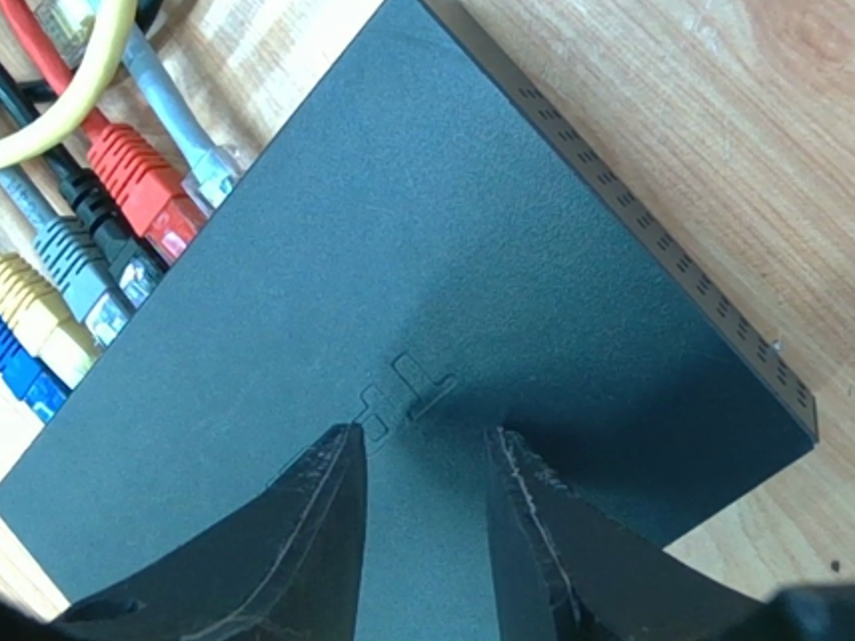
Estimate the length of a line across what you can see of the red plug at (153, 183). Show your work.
True size ~ 1.4 cm
Endpoints: (120, 206), (175, 170)
Apparent size = sqrt((175 - 120)**2 + (206 - 170)**2) = 66 px
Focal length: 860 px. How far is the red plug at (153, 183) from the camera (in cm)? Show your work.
Depth = focal length * true size / apparent size = 860 * 1.4 / 66 = 18.2 cm
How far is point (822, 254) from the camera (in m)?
0.15
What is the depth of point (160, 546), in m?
0.19
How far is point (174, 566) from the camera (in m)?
0.09
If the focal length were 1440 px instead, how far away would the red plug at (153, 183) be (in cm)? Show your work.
Depth = focal length * true size / apparent size = 1440 * 1.4 / 66 = 30.5 cm
